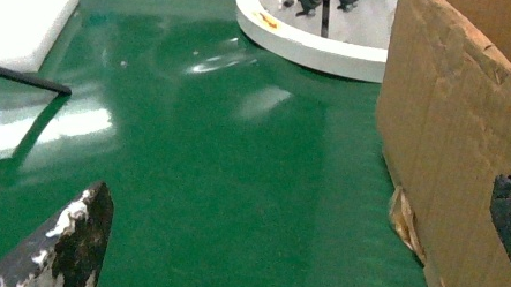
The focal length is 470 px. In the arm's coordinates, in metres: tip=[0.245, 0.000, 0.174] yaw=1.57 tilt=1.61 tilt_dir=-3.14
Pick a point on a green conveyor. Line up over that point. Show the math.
Green conveyor: pixel (197, 148)
Spot straight below the gripper: below the picture
Gap right in the picture ≈ -0.082 m
Gap up in the picture ≈ 0.343 m
Picture right, in the arm's axes = (cos(yaw), sin(yaw)) = (cos(1.57), sin(1.57)) = (0.001, 1.000)
Picture up, in the arm's axes = (-sin(yaw), cos(yaw)) = (-1.000, 0.001)
Move = gap right × picture right + gap up × picture up = -0.082 × (0.001, 1.000) + 0.343 × (-1.000, 0.001) = (-0.343, -0.082) m
Goal = tip + move = (0.245, 0.000) + (-0.343, -0.082) = (-0.098, -0.082) m
Length of the move = √((-0.343)² + (-0.082)²) = 0.353 m
Lined up already (within 0.02 m)? 0.353 ≥ 0.02, so no
